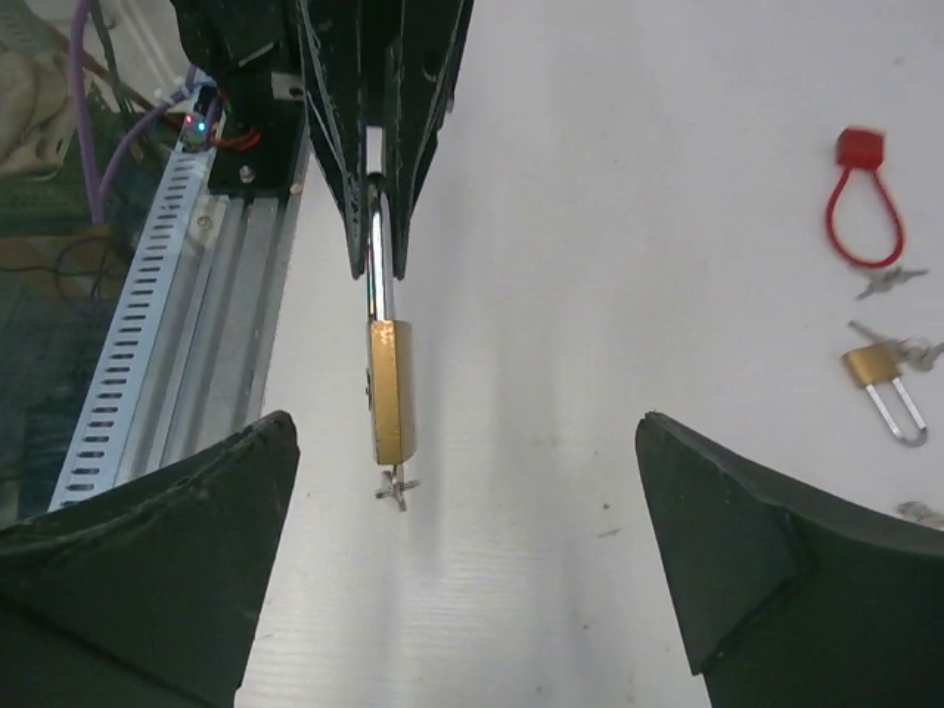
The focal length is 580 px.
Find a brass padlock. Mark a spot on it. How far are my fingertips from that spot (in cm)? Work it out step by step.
Where the fingertips would meet: pixel (468, 426), depth ≈ 14.9 cm
Brass padlock: pixel (870, 365), depth ≈ 39.9 cm
Ahead = object depth - fingertip depth = 39.9 - 14.9 = 25.0 cm
Right of the fingertips ≈ 28.0 cm
Down from the fingertips ≈ -1.3 cm
Total distance = √(ahead² + right² + down²) = √(25.0² + 28.0² + (-1.3)²) = 37.6 cm
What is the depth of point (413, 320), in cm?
43.0
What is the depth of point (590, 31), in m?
0.592
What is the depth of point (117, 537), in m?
0.073
